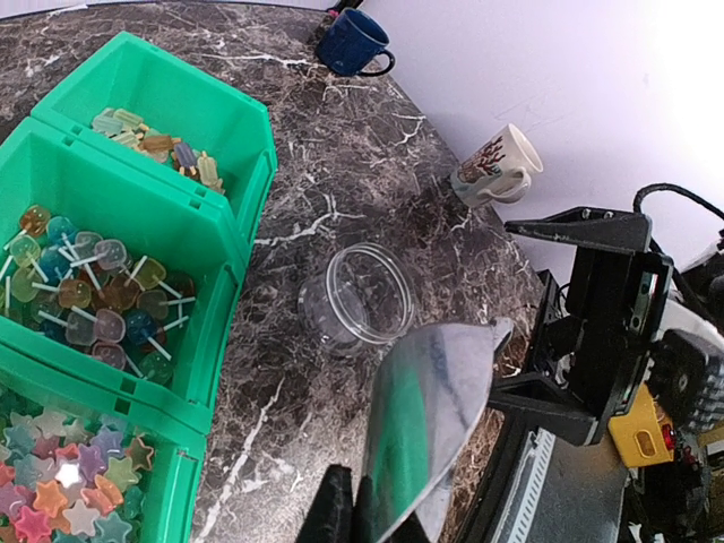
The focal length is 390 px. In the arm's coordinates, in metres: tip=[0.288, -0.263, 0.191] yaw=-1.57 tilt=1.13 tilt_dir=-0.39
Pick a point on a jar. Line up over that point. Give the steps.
Jar: pixel (358, 304)
Where the gripper would land: (361, 478)
Error right in the image ≈ 0.140 m
Error up in the image ≈ 0.173 m
Image right, in the arm's axes = (cos(yaw), sin(yaw)) = (cos(-1.57), sin(-1.57)) = (0.001, -1.000)
Image up, in the arm's axes = (-sin(yaw), cos(yaw)) = (1.000, 0.001)
Move = error right · image right + error up · image up = 0.140 · (0.001, -1.000) + 0.173 · (1.000, 0.001) = (0.173, -0.140) m
Goal = tip + move = (0.288, -0.263) + (0.173, -0.140) = (0.461, -0.403) m
Length of the move = √(0.173² + (-0.140)²) = 0.223 m
Lined up before the move (within 0.02 m)? 0.223 ≥ 0.02, so no
